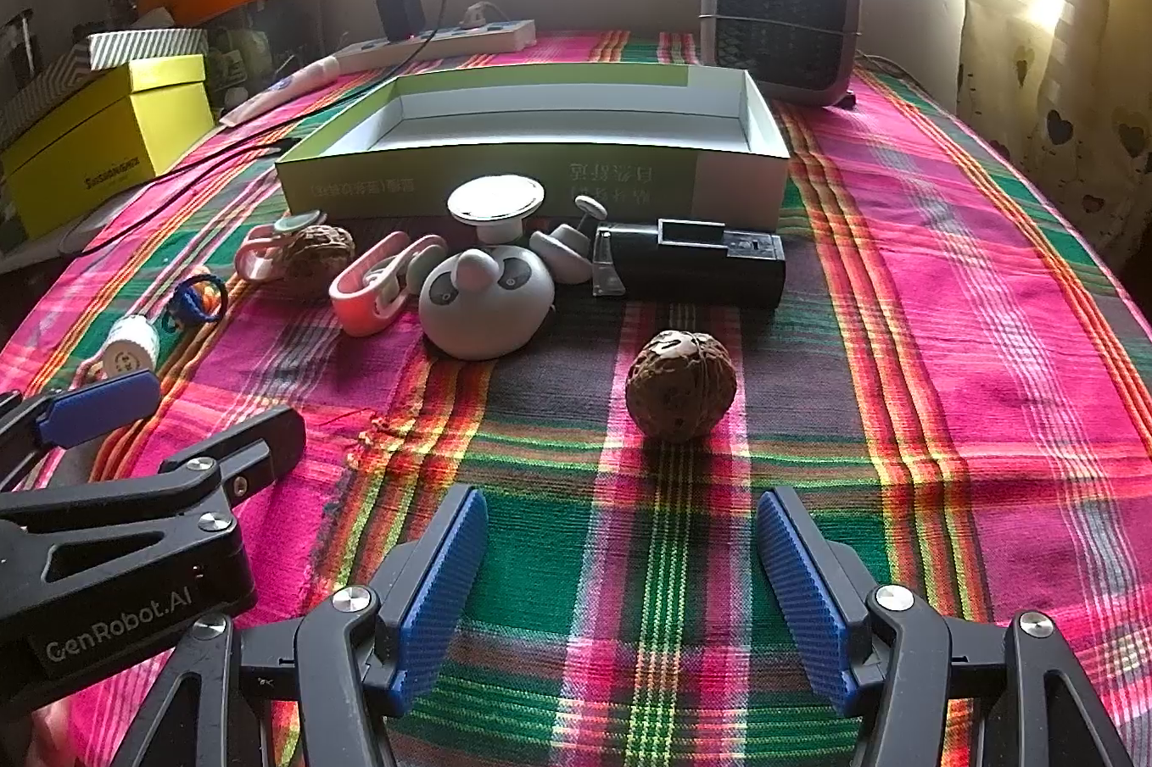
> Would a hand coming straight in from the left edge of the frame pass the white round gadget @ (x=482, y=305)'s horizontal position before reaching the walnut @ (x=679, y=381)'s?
yes
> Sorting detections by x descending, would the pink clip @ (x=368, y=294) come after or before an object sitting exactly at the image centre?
after
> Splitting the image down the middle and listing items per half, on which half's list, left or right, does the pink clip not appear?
right
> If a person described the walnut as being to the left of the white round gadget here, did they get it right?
no
